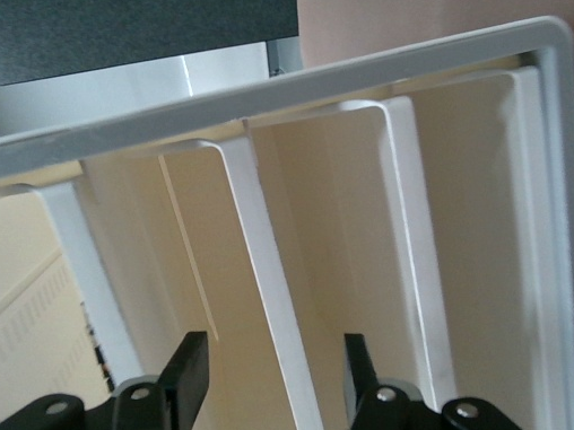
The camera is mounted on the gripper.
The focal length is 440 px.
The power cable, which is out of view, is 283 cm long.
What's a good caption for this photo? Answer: A black gripper reaches toward a pale compartment with raised white ridges and a grey rim.
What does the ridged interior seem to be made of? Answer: It seems to be made of smooth molded plastic.
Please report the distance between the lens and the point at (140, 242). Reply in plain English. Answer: The depth is 234 mm.
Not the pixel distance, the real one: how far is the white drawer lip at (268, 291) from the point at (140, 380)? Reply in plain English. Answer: 67 mm
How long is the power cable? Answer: 283 cm
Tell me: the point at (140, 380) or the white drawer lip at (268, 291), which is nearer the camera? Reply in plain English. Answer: The point at (140, 380) is closest.
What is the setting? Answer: Inside a pale, ribbed compartment
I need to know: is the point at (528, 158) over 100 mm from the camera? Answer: yes
